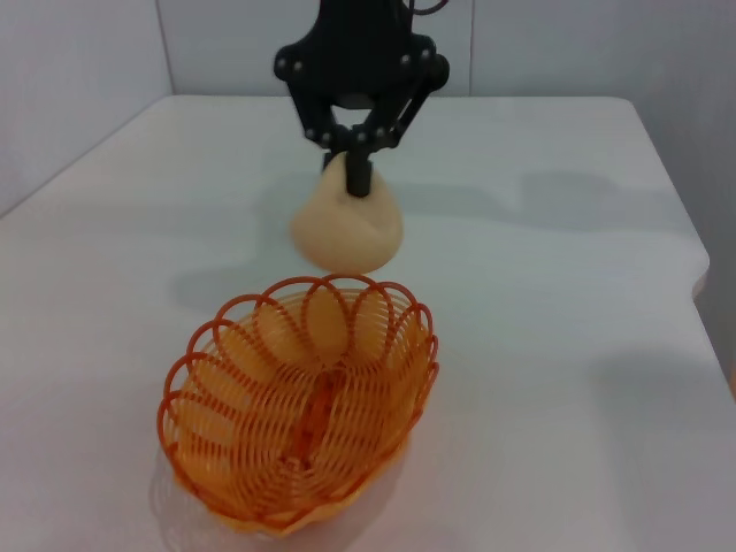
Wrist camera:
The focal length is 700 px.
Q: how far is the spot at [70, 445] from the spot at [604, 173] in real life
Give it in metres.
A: Straight line: 0.533 m.
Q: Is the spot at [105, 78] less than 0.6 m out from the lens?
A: No
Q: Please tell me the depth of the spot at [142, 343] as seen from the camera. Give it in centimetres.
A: 49.1 cm.
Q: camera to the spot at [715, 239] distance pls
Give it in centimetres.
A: That's 88.8 cm.
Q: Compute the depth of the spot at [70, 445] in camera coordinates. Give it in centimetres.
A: Somewhere near 41.6 cm.
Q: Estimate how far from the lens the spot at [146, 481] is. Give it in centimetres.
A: It's roughly 39.3 cm from the lens.
